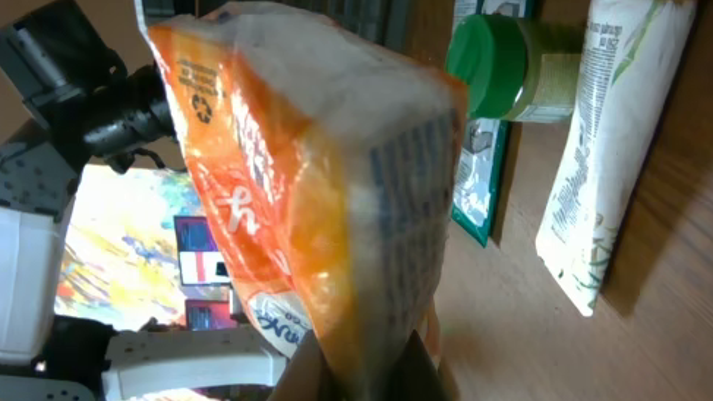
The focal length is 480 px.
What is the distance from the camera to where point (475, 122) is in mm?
428

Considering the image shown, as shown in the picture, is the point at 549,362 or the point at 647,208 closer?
the point at 647,208

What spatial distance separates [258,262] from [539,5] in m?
0.351

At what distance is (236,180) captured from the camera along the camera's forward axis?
97 millimetres

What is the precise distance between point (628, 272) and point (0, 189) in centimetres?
47.3

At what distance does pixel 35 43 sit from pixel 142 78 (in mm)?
76

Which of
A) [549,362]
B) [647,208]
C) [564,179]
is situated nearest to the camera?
[647,208]

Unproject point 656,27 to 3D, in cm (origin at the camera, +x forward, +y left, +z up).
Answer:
(22.4, -14.4, 8.3)

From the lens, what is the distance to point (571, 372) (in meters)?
0.336

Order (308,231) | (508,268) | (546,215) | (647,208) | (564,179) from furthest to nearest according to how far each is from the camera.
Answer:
(508,268) > (546,215) > (564,179) > (647,208) > (308,231)

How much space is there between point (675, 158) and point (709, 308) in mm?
78

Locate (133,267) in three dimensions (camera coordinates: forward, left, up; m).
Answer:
(3.115, 1.458, -0.435)

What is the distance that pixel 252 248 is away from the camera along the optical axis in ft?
0.346

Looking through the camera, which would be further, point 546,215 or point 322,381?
point 546,215

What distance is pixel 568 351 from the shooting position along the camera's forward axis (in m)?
0.340

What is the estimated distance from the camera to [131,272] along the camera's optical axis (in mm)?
3133

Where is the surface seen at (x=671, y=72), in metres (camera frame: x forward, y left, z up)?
(0.239, -0.161, 0.065)

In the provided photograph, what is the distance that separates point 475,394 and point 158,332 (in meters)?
0.361

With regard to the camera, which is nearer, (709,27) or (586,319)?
(709,27)

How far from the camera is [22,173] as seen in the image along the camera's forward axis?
15.12 inches

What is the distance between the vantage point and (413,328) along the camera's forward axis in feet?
0.279

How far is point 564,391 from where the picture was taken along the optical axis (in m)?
0.344

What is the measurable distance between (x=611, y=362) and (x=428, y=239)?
0.927 feet
